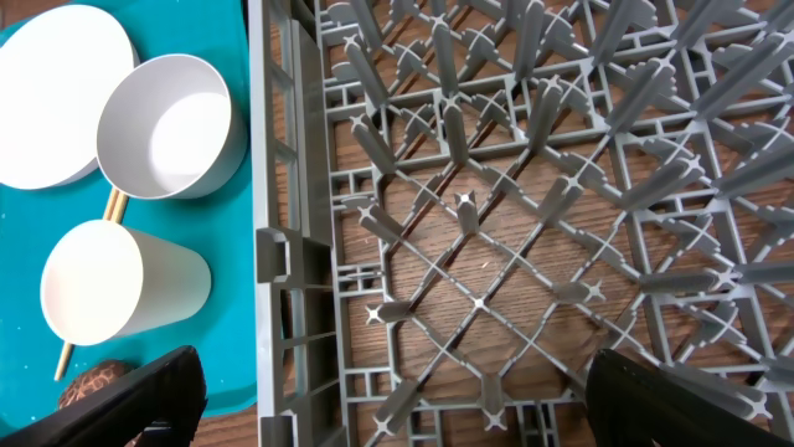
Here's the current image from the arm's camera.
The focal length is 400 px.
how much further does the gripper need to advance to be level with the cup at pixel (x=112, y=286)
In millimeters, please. ~137 millimeters
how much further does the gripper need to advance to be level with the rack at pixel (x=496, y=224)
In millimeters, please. ~184 millimeters
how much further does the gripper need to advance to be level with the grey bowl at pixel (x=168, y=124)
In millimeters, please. ~284 millimeters
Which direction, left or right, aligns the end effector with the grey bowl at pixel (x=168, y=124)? left
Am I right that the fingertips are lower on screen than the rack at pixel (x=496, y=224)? yes
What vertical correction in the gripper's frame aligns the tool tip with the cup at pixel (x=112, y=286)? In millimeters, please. 69 millimeters down
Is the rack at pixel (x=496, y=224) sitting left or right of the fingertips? right
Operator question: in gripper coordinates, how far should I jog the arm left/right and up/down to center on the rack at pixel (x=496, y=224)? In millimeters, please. 71 millimeters right, then 47 millimeters down
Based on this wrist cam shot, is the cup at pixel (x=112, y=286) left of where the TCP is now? yes
